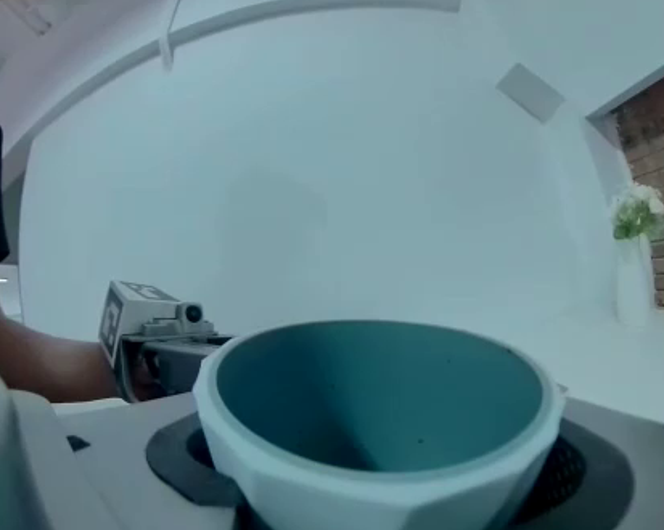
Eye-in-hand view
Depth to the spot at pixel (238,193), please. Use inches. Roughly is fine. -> The spot at pixel (238,193) sits about 26 inches away.
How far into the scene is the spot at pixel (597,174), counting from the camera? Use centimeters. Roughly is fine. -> Roughly 44 centimeters.
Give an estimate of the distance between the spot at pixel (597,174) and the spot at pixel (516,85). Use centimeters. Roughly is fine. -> Estimated: 41 centimeters.
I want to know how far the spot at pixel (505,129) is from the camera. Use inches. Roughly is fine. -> Depth: 24 inches.
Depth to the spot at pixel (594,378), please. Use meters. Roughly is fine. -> It's about 0.29 meters away.
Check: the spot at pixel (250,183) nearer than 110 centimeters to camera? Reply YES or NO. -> YES
